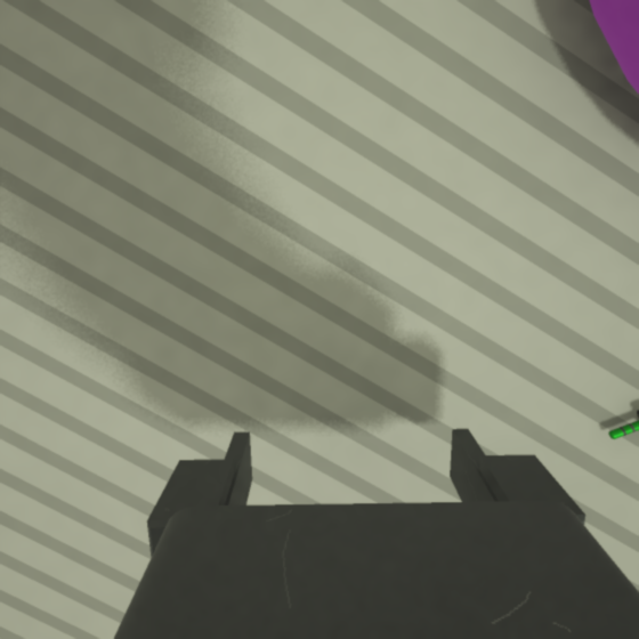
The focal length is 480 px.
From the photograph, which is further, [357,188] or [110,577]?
[110,577]

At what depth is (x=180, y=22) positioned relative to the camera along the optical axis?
16.1 centimetres

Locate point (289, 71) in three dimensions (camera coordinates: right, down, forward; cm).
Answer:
(-1.0, -8.5, 16.4)

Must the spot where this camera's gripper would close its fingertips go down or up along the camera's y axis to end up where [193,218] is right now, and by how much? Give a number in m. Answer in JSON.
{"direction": "up", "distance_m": 0.084}

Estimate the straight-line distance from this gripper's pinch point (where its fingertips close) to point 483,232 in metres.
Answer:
0.093

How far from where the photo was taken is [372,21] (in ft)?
0.523

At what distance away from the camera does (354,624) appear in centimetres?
6.9

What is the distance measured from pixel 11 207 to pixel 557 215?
0.201 m

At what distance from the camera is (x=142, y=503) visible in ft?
0.669

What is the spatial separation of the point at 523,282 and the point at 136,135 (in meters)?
0.151

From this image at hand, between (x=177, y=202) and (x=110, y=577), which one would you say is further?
(x=110, y=577)

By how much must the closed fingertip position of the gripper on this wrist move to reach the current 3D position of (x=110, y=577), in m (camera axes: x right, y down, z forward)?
(-0.105, 0.070, 0.048)

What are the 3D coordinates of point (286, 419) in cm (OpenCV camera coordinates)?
(-1.3, 4.1, 19.3)

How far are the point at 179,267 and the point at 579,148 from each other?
0.150m

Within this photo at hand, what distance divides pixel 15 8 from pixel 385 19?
0.412 ft

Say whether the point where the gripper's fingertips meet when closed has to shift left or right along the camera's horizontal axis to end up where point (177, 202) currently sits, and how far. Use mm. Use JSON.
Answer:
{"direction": "left", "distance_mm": 63}

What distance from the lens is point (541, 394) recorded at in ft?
0.615

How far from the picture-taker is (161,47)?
0.163m

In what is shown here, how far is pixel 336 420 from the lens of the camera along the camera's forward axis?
0.192m

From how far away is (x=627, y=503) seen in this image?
0.647 feet

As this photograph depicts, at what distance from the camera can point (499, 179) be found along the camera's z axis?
17.0cm

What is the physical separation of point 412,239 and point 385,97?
5.0 cm

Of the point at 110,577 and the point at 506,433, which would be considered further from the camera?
the point at 110,577

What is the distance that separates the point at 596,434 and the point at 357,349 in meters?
0.102

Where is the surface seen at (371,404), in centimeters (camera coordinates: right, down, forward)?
(2.1, 3.4, 19.0)
